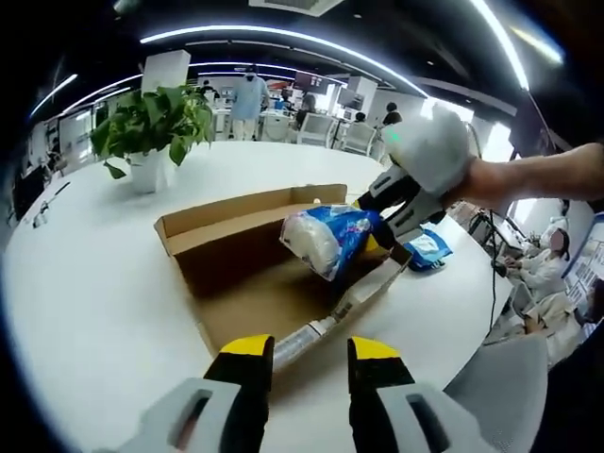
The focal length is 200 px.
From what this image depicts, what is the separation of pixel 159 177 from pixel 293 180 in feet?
1.32

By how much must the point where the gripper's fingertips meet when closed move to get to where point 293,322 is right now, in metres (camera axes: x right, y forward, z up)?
(-0.021, 0.124, -0.050)

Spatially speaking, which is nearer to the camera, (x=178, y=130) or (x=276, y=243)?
(x=276, y=243)

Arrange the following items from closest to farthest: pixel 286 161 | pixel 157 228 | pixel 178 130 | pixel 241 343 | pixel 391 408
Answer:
1. pixel 391 408
2. pixel 241 343
3. pixel 157 228
4. pixel 178 130
5. pixel 286 161

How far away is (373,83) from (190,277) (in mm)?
6288

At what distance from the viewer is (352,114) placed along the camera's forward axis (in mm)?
3106

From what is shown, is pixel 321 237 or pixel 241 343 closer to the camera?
pixel 241 343

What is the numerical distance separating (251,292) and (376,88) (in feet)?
20.89

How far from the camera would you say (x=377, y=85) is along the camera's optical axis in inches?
162.98

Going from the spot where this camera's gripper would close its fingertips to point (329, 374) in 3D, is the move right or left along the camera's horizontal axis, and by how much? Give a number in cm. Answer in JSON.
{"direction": "right", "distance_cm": 2.5}

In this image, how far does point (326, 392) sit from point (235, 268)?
0.20 metres

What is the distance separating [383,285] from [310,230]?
0.12 m

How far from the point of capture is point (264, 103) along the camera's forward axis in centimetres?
221.3

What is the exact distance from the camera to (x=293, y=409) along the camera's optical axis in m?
0.16

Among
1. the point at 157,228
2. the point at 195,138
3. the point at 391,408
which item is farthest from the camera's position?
the point at 195,138

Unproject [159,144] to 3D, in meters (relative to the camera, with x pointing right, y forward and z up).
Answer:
(-0.354, 0.317, 0.235)

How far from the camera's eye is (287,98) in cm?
444.0

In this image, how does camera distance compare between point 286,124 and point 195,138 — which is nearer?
point 195,138

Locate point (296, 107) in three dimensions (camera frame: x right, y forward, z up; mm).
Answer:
(-225, 2568, 2178)

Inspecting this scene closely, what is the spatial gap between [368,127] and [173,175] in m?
3.15

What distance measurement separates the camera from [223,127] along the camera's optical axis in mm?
2640

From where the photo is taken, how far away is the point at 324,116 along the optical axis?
7.386ft

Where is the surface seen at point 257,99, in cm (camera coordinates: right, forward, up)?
(-70.1, 200.4, 190.2)

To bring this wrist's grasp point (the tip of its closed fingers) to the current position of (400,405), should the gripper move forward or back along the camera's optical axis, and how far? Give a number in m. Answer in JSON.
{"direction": "back", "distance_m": 0.078}

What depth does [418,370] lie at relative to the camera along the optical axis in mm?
220

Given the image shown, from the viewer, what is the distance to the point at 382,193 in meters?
0.23

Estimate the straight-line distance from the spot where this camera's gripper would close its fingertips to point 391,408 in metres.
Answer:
0.08
